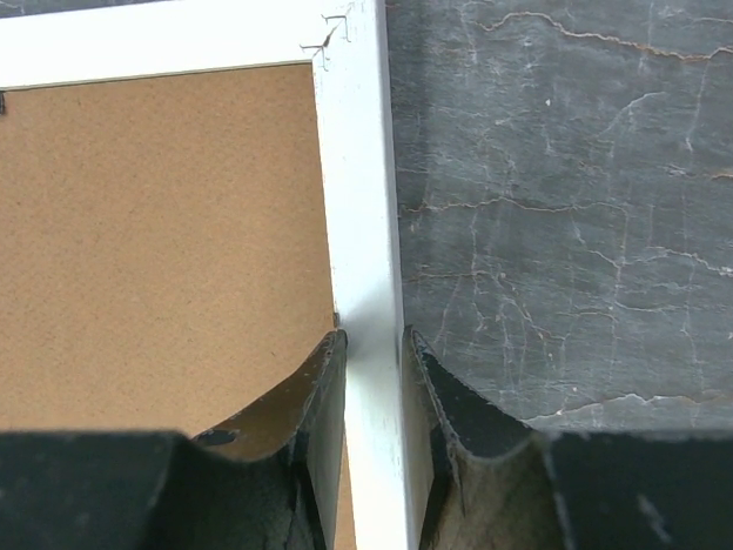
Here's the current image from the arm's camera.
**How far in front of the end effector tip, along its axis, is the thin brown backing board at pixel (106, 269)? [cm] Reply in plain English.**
Measured along the approach axis, the fingertips are short of the thin brown backing board by 2.5 cm.

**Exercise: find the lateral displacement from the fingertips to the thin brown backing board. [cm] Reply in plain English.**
The horizontal offset in the image from the tool tip to the thin brown backing board is 8.7 cm left.

